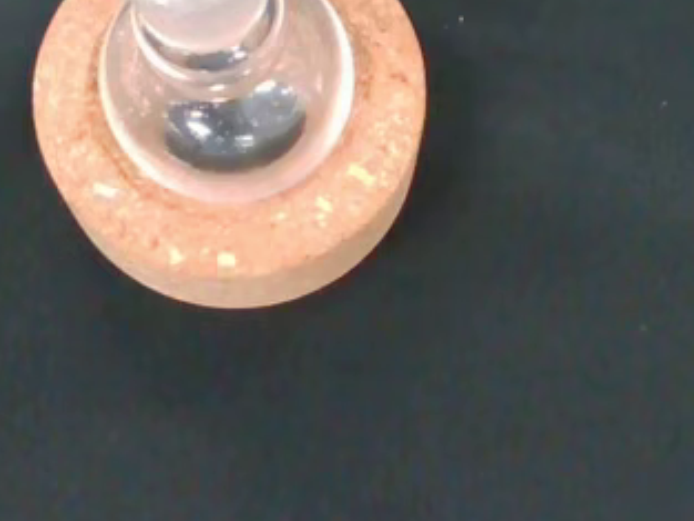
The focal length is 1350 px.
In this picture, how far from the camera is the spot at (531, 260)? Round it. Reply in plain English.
The z-distance from the camera to the spot at (531, 260) is 29 cm.

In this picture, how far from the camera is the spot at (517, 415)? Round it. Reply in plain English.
The z-distance from the camera to the spot at (517, 415) is 28 cm.

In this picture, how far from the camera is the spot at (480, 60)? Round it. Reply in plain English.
The z-distance from the camera to the spot at (480, 60) is 30 cm.

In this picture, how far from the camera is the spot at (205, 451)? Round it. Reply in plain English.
The z-distance from the camera to the spot at (205, 451) is 28 cm.

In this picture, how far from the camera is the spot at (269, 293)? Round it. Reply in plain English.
The z-distance from the camera to the spot at (269, 293) is 28 cm.

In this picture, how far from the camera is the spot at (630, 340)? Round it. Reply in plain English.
The z-distance from the camera to the spot at (630, 340) is 29 cm.

